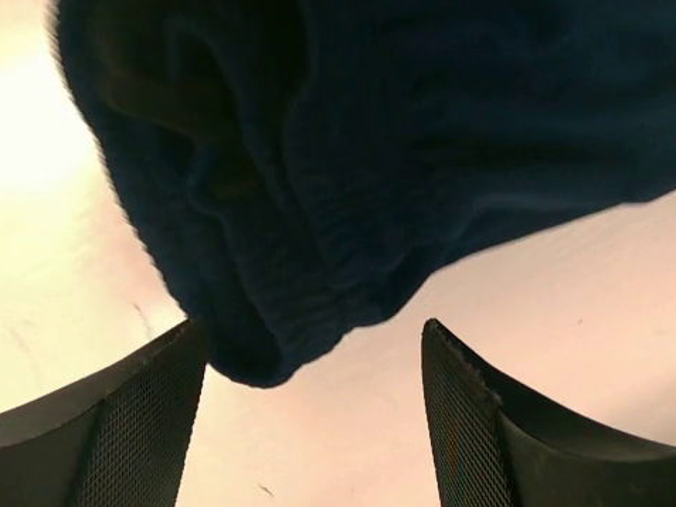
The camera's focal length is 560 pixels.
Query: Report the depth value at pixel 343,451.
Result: 0.314 m.
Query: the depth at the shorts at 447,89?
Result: 0.193 m.
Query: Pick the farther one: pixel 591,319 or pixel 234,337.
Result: Pixel 591,319.
